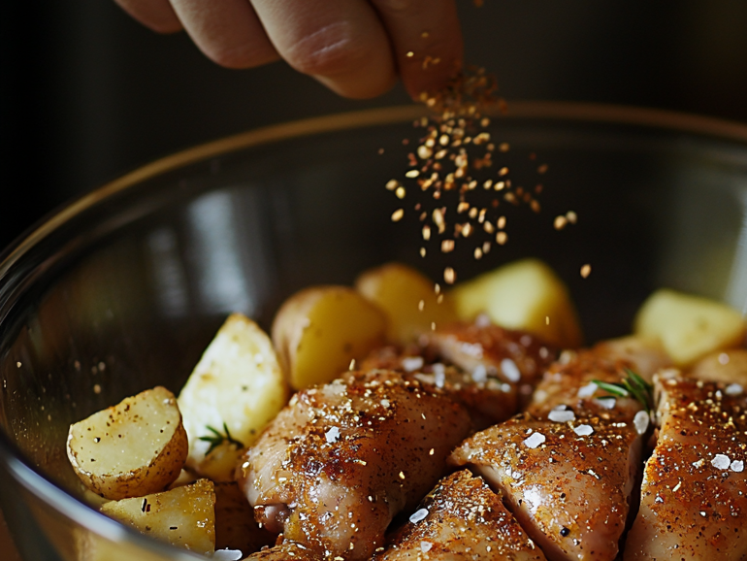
<question>does the seasoned chicken piece @ (x=350, y=459) sit closer to the lens than the spot at pixel (x=413, y=257) does</question>
<answer>Yes.</answer>
<question>does the rosemary sprig @ (x=628, y=389) sit closer to the lens than the spot at pixel (x=577, y=291) does</question>
<answer>Yes.</answer>
<question>does the spot at pixel (x=296, y=503) sit closer to the lens than the spot at pixel (x=451, y=142) does</question>
<answer>Yes.</answer>
<question>How far is it from the rosemary sprig @ (x=628, y=389) over to the seasoned chicken piece @ (x=350, y=459)? No need to be exact. Spell it out.</question>
<answer>Ten centimetres.</answer>
<question>If you stretched a string from the spot at pixel (x=413, y=257) straight to the spot at pixel (x=296, y=503), how long would it be? No need to be exact. Spell it out.</question>
<answer>Nineteen centimetres.</answer>
